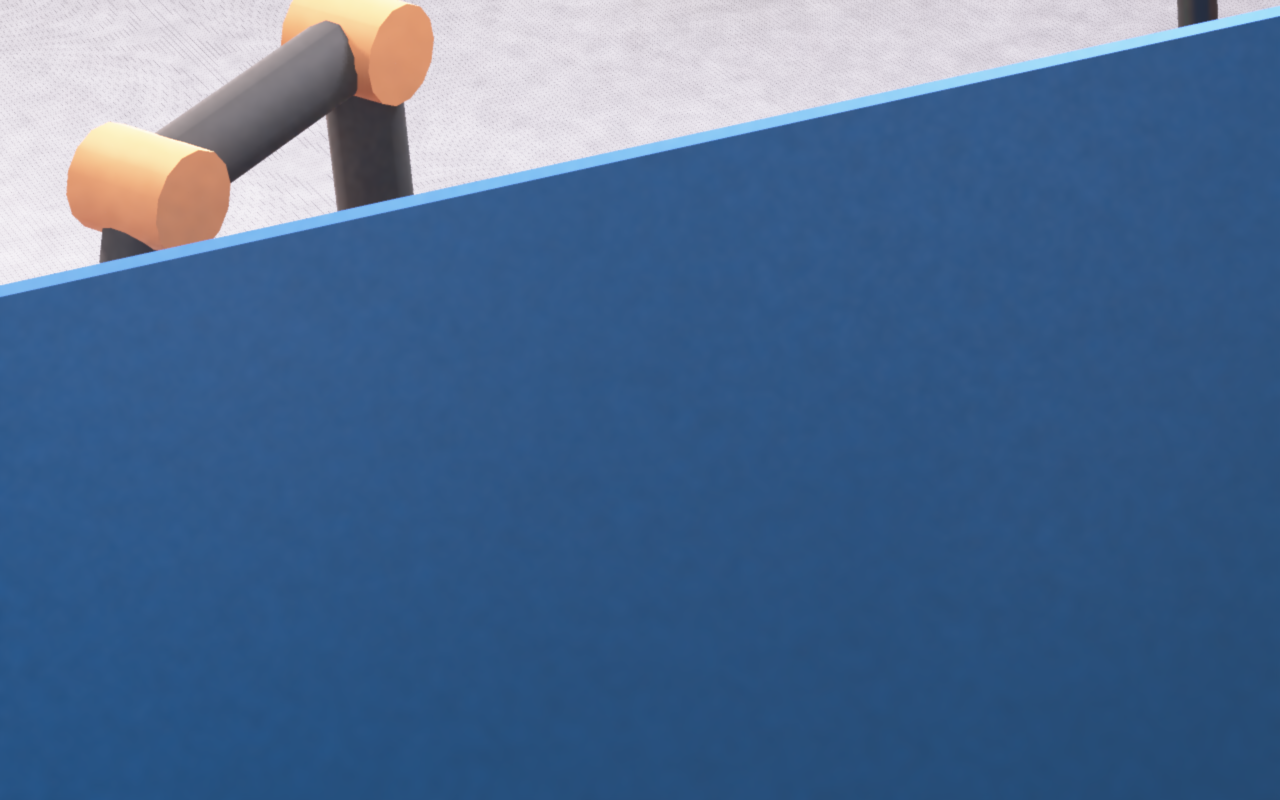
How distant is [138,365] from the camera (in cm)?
279.6

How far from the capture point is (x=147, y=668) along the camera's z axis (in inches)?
115.32

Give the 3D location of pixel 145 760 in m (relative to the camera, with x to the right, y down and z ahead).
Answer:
(-0.429, 0.313, 2.970)

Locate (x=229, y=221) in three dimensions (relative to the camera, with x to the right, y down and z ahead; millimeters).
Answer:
(-680, -296, 5671)

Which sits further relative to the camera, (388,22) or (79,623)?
(388,22)

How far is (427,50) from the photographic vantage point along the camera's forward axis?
10.717 feet

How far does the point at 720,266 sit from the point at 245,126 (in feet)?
1.491

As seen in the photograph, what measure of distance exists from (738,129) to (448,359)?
32.4 centimetres

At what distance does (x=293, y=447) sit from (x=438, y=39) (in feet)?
11.530

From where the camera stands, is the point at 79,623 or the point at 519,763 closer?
the point at 79,623

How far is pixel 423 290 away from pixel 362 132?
0.422m

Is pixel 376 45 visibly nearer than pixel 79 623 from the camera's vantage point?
No

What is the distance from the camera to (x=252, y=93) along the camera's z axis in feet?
10.245

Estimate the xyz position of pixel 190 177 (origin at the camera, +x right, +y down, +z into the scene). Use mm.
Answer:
(-396, -196, 3020)

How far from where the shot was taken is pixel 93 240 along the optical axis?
5613 millimetres

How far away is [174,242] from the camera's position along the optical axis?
9.927ft

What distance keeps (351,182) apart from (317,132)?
2702 millimetres

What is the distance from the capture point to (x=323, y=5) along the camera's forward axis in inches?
127.28

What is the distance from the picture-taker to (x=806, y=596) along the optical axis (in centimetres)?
323.7

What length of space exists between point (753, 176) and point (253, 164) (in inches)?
18.58

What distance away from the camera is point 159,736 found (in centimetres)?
296.6
